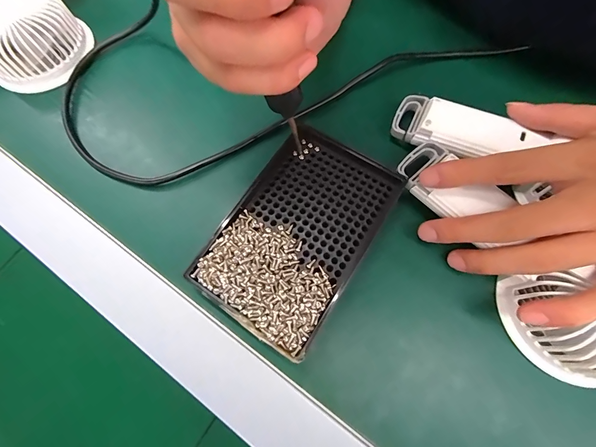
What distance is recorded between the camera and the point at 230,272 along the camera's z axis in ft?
0.624

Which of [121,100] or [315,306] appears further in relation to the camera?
[121,100]

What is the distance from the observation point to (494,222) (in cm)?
17.7

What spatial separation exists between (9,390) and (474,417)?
0.510m

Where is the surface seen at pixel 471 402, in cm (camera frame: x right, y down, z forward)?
(18.8, 19.5, 33.3)

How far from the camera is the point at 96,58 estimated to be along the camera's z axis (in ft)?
0.902

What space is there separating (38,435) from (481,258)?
18.87 inches

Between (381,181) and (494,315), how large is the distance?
11.4 centimetres

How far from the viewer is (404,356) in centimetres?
41.1

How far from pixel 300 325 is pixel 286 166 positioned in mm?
112

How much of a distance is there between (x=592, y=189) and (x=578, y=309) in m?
0.061

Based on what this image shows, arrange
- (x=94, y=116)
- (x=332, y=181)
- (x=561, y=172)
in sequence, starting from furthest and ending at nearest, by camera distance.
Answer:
(x=94, y=116) > (x=332, y=181) > (x=561, y=172)

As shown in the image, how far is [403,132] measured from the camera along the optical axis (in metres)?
0.233

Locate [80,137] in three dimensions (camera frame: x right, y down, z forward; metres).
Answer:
(-0.174, -0.069, 0.247)

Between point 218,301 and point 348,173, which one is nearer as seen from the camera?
point 218,301

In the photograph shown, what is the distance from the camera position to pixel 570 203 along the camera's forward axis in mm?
161

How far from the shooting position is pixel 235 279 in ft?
0.618

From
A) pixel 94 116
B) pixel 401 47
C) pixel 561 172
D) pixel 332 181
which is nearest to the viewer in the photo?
pixel 561 172

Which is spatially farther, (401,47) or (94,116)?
(401,47)

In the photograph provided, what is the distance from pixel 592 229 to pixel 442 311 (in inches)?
12.36

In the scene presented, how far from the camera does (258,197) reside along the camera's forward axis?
0.220 m

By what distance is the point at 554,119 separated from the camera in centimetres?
19.8

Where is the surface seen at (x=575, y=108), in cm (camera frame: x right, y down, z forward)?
(17.4, -7.2, 19.3)
